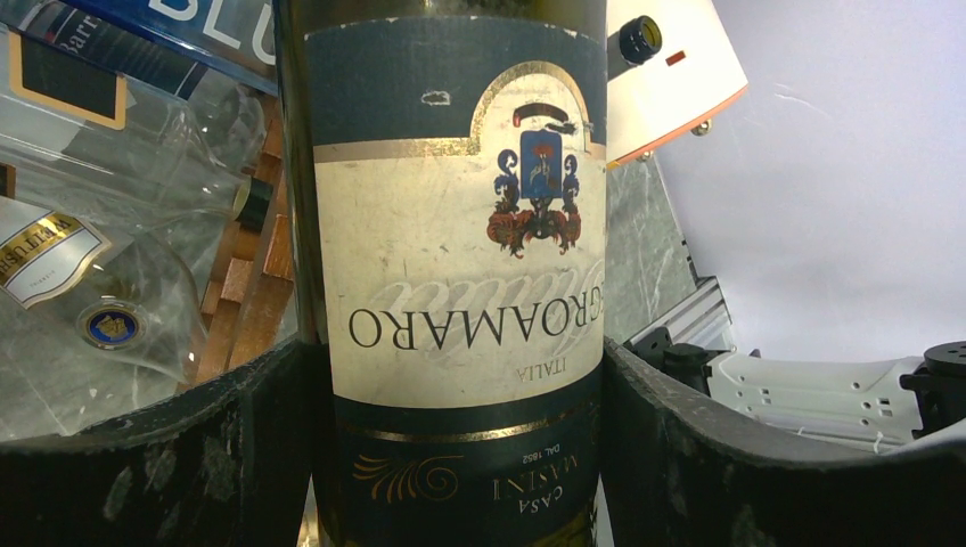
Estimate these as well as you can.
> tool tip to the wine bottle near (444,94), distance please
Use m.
Approximately 0.08 m.
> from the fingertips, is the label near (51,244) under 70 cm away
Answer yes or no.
Yes
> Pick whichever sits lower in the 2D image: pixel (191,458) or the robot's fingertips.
Pixel (191,458).
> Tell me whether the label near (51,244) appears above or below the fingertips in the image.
Above.
